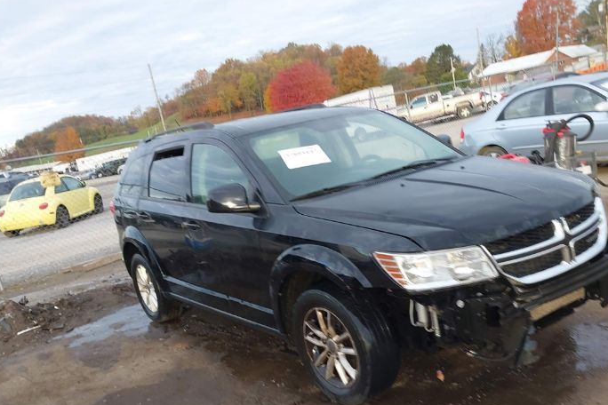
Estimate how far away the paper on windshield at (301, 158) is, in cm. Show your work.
Edges: (277, 151), (331, 162)
True size ≈ 39.6 cm
Size in the image = sqrt((331 - 277)^2 + (162 - 151)^2) = 55 px
Focal length ≈ 620 px
Distance = focal length * true size / size in the image = 620 * 39.6 / 55 = 446.4 cm
